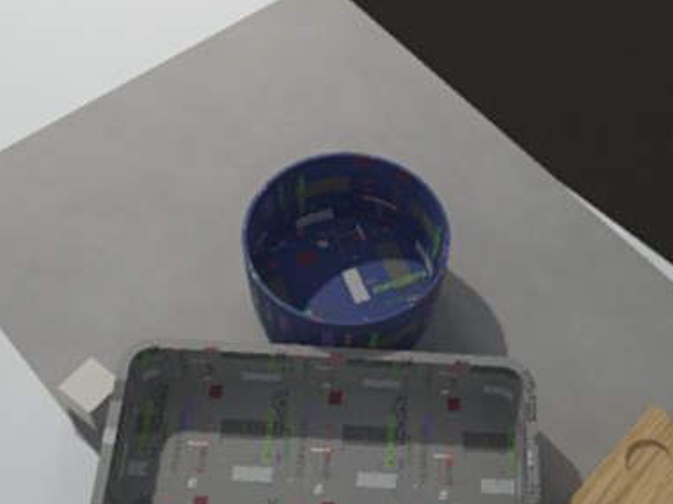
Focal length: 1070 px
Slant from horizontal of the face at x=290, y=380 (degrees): 89 deg
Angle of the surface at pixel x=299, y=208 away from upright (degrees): 3 deg
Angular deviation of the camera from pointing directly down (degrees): 33 deg
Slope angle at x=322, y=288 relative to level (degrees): 0 deg
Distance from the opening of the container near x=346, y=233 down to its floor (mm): 72 millimeters
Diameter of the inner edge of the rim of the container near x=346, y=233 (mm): 133 millimeters
